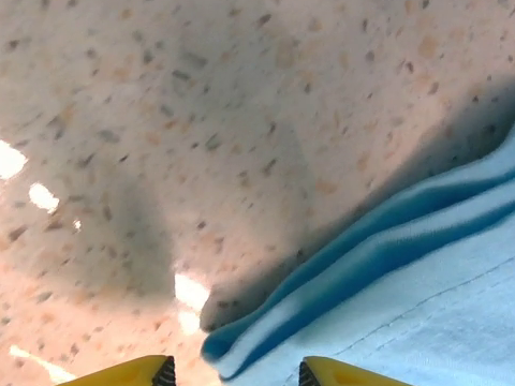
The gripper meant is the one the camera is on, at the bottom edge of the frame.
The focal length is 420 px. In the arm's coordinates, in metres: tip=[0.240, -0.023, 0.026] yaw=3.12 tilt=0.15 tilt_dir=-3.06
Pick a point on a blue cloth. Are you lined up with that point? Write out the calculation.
Blue cloth: at (442, 294)
Spot straight below the gripper: (226, 328)
Error right in the picture ≈ 0.053 m
Error up in the picture ≈ 0.010 m
Picture right, in the arm's axes = (cos(yaw), sin(yaw)) = (cos(3.12), sin(3.12)) = (-1.000, 0.022)
Picture up, in the arm's axes = (-sin(yaw), cos(yaw)) = (-0.022, -1.000)
Move = error right × picture right + error up × picture up = 0.053 × (-1.000, 0.022) + 0.010 × (-0.022, -1.000) = (-0.053, -0.009) m
New position = tip + move = (0.240, -0.023) + (-0.053, -0.009) = (0.187, -0.032) m
Distance to move = √((-0.053)² + (-0.009)²) = 0.054 m
Lined up (within 0.02 m)? 0.054 ≥ 0.02, so no
